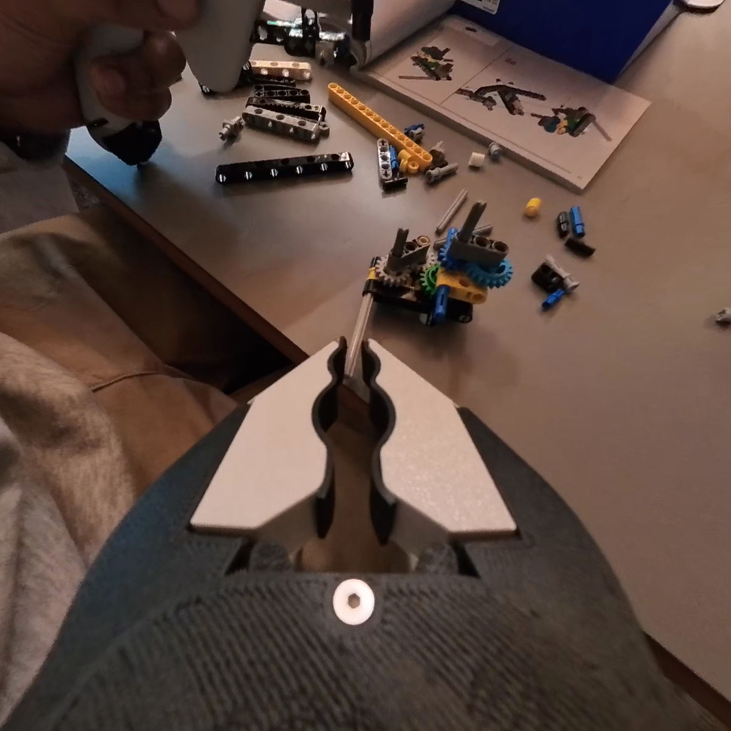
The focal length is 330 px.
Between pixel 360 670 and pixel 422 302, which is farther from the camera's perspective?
pixel 422 302

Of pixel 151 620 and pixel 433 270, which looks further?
pixel 433 270

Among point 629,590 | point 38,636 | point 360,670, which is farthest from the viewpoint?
point 629,590

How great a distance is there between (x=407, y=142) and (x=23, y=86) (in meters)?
0.20

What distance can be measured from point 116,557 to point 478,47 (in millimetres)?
399

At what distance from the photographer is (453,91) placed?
0.26m

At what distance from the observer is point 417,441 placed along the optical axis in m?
0.08

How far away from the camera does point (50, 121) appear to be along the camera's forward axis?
0.576 feet

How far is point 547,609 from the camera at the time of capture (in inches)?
2.07

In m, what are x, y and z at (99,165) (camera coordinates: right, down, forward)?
(-0.170, -0.128, 0.210)

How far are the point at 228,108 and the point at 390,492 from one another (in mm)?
291

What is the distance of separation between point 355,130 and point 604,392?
231 mm

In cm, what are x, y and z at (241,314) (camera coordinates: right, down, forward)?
(-7.1, -2.9, 19.1)

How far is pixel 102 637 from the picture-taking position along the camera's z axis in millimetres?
47

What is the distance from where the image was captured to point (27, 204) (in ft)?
2.05

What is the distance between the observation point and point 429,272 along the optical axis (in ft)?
0.52

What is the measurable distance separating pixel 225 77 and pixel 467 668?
0.761ft

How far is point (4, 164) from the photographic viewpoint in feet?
0.58

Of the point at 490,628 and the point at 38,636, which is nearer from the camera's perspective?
the point at 490,628

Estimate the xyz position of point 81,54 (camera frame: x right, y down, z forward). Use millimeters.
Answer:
(-136, -148, 158)

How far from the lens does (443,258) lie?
5.93 inches

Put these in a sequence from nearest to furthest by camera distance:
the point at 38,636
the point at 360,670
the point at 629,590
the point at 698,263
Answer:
the point at 360,670
the point at 38,636
the point at 629,590
the point at 698,263

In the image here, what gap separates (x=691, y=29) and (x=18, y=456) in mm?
590
